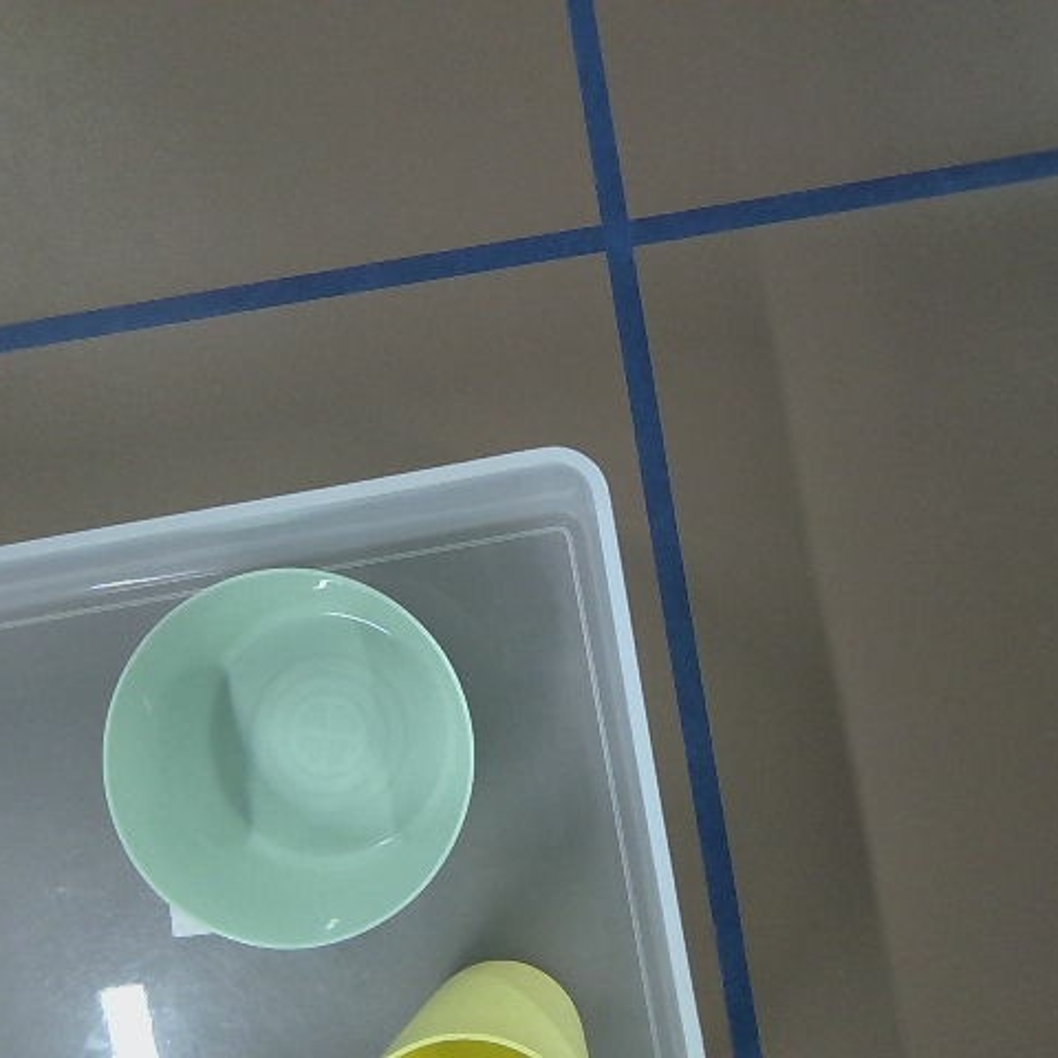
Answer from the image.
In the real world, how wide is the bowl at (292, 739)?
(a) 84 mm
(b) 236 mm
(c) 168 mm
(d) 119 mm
(d) 119 mm
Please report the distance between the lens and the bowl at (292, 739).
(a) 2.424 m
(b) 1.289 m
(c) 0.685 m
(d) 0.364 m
(d) 0.364 m
